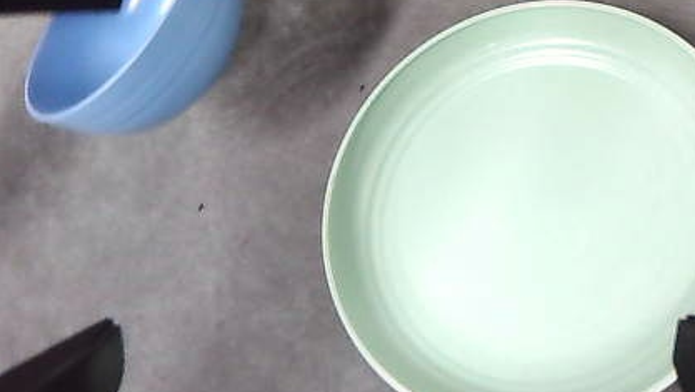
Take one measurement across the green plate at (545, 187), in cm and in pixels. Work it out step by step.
Physical size ≈ 19.6 cm
Edges: (390, 385), (690, 47)
Size in the image = sqrt((690 - 390)^2 + (385 - 47)^2) = 452 px
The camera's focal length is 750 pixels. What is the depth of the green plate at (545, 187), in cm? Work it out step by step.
Depth = focal length * physical size / size in the image = 750 * 19.6 / 452 = 32.5 cm
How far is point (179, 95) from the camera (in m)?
0.36
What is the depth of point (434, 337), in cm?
35.0
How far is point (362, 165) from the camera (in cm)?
38.5
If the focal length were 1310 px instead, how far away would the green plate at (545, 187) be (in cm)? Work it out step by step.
Depth = focal length * physical size / size in the image = 1310 * 19.6 / 452 = 56.8 cm
